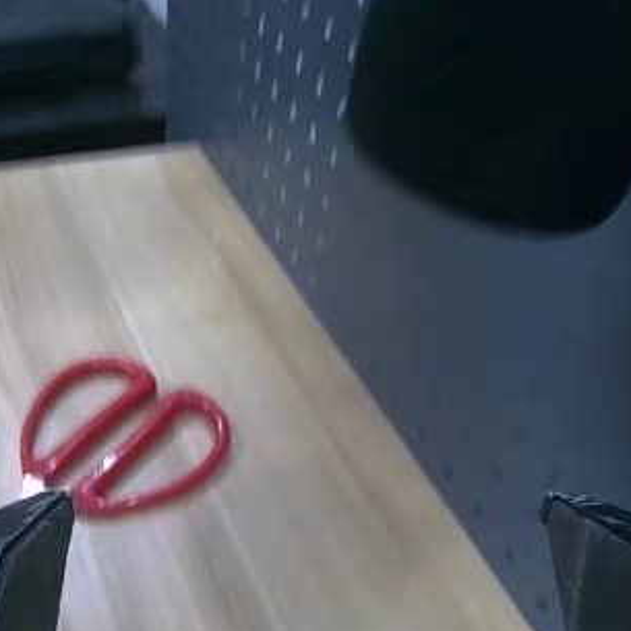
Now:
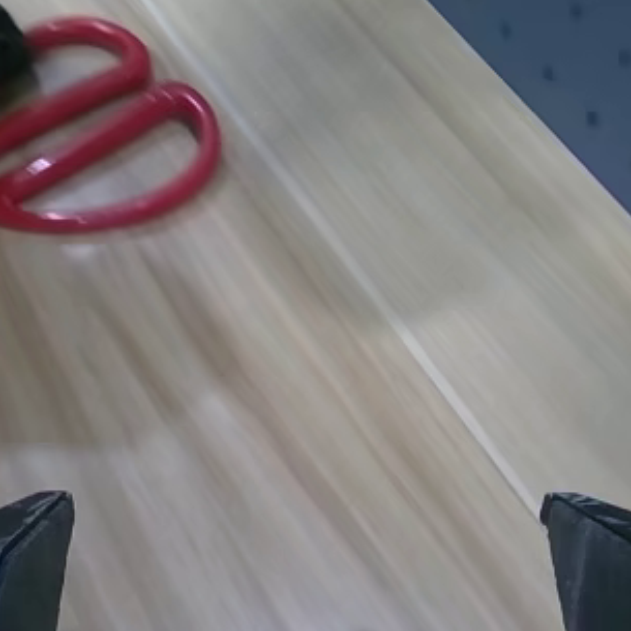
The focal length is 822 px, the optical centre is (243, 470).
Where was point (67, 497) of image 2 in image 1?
on the gripper
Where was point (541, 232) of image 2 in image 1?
[439, 591]
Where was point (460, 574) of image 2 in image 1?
out of view
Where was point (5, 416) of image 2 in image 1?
out of view
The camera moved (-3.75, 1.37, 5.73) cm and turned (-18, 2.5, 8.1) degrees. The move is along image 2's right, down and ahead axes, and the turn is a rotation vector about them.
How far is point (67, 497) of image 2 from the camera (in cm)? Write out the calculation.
Match in image 1: it moves with the camera, so can't triangulate
Depth ≈ 12.4 cm
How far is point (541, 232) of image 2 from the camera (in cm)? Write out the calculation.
Match in image 1: (439, 591)
Lens distortion: small
Corrected for the turn = (439, 591) rotated by (18, -2.5, -8.1) degrees = (399, 305)
Disparity in x = 399 - 541 = -142 px
Pixels from centre = 399 - 243 = 156 px
Depth = (focal length * move right - pixels from centre * move ahead) / disparity = (822 * (-3.75) - 156 * 5.73) / (-142) = (-3082.5 - 893.88) / (-142) = -3976.38 / (-142) = 28.0 cm
